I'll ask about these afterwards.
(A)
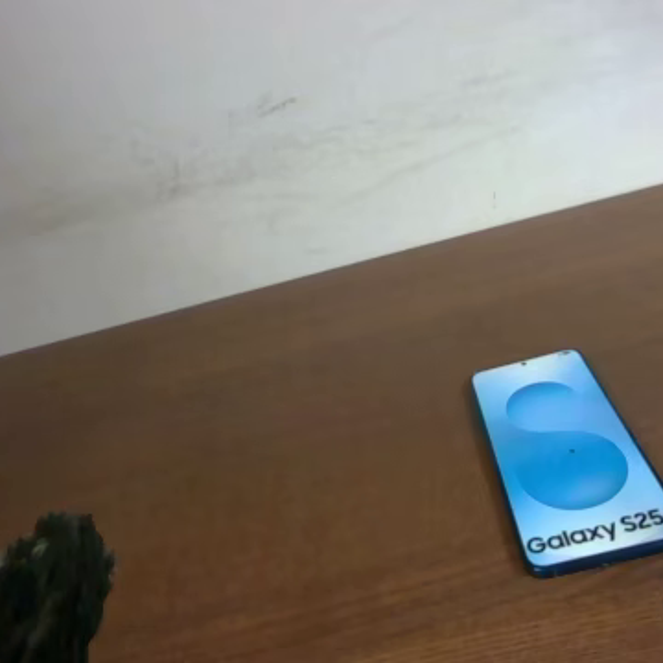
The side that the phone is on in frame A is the right.
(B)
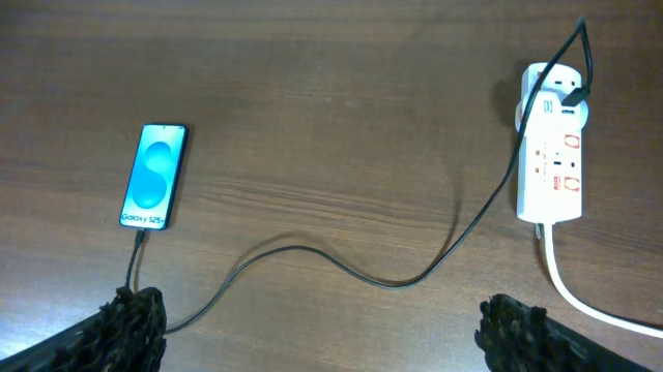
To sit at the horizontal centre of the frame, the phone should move right.
